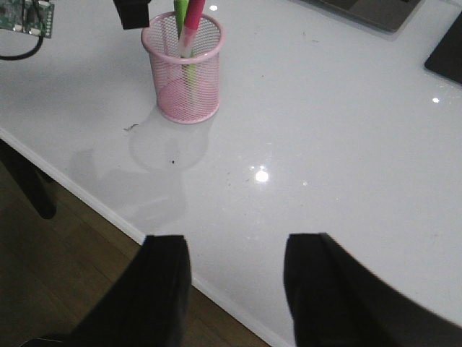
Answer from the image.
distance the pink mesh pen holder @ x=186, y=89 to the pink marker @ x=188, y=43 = 1.9 inches.
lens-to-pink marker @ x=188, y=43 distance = 15.0 inches.
